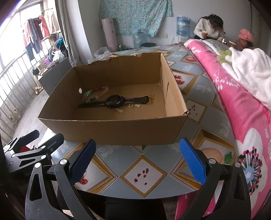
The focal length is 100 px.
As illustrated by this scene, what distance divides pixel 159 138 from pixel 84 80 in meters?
0.327

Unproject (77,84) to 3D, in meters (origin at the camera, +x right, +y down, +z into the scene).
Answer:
(-0.220, -0.093, 0.315)

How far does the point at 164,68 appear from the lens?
238 millimetres

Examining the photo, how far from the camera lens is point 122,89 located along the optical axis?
0.336 meters

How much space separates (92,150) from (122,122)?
0.171 feet

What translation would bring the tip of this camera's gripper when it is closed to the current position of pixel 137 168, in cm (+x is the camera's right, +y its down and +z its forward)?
(-0.4, 7.6, 5.0)

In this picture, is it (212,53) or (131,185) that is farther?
(212,53)

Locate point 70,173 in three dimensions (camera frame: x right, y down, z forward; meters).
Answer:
(-0.048, 0.045, 0.052)

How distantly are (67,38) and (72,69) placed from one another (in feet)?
5.236

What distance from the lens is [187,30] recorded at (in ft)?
3.895

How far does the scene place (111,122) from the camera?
0.132 meters

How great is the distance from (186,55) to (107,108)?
48.0 cm

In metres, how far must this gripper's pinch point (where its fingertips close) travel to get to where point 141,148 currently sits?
0.087

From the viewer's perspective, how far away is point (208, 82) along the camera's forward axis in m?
0.297

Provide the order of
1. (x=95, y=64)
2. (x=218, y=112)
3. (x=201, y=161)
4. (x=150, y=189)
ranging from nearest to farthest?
(x=201, y=161)
(x=150, y=189)
(x=218, y=112)
(x=95, y=64)

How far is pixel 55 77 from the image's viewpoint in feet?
3.461

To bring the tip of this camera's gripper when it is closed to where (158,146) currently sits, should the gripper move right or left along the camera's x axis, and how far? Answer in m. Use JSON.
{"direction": "right", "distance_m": 0.041}

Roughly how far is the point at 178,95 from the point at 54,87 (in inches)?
64.23

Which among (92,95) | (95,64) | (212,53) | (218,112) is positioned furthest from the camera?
(212,53)

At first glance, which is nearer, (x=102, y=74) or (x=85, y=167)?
(x=85, y=167)

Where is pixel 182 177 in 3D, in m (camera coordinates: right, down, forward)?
(0.083, 0.128, 0.155)

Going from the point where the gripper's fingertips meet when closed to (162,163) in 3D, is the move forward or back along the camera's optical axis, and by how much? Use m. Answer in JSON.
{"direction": "forward", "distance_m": 0.051}

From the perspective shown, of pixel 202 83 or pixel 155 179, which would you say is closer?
pixel 155 179

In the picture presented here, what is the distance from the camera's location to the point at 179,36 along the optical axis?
4.352ft

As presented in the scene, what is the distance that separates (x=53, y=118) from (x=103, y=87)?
0.207 meters

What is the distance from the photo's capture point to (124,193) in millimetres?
148

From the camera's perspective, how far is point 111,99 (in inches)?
11.70
